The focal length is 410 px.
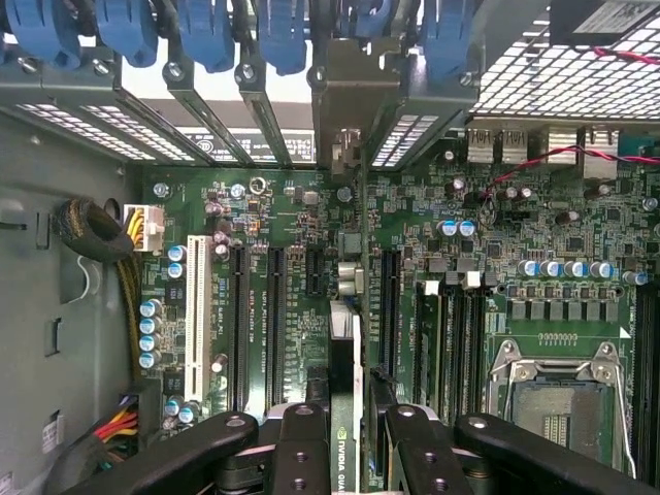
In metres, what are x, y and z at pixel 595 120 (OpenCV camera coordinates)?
(0.124, -0.061, 0.187)

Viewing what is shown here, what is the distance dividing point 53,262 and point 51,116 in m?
0.059

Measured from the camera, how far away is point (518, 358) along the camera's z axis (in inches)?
8.80

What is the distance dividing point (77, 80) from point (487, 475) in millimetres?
146

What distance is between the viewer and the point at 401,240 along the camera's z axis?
0.224 meters

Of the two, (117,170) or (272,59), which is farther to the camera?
(117,170)

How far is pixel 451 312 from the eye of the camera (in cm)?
22.2

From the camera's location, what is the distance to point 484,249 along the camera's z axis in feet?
0.735

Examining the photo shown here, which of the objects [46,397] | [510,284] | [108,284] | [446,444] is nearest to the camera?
[446,444]

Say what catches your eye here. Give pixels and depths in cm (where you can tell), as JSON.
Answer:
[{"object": "motherboard", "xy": [495, 217], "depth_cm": 22.2}, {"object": "gpu", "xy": [354, 356]}]

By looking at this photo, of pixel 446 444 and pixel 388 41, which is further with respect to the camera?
pixel 388 41

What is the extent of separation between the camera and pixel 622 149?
215 mm

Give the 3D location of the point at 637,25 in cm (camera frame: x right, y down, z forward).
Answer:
(6.7, -4.9, 8.8)

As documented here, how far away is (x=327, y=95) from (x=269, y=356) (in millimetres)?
149

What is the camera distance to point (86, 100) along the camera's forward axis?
0.396 ft

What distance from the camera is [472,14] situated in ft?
0.333

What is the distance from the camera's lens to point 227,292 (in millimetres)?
222

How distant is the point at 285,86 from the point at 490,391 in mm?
193
